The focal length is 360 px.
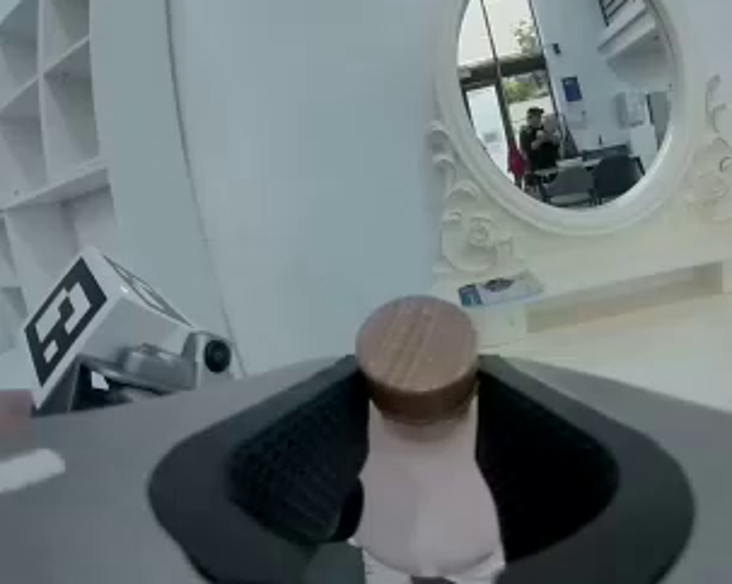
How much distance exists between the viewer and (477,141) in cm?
65.9

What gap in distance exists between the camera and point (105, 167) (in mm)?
759

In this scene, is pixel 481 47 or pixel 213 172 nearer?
pixel 481 47

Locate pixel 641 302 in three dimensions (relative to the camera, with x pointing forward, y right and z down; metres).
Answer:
(0.607, 0.523, 0.052)

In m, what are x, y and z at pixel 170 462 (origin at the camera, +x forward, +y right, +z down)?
(0.066, -0.036, 0.033)

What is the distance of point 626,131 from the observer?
22.92 inches

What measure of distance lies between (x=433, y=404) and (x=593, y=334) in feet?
2.035

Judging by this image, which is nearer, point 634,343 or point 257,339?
point 634,343

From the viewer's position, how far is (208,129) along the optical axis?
915 millimetres

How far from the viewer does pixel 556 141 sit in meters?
0.642

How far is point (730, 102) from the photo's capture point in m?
0.442

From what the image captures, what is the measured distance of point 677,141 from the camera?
1.701 feet

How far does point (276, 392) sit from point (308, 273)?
0.865 metres

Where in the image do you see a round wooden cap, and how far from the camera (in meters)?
(419,358), 0.104 meters

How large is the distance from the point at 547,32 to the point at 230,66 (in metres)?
0.797

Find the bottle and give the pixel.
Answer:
(426, 505)

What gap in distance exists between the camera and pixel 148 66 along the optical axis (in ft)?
2.671

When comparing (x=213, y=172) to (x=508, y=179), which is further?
(x=213, y=172)

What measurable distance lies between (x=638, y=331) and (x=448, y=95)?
1.865ft
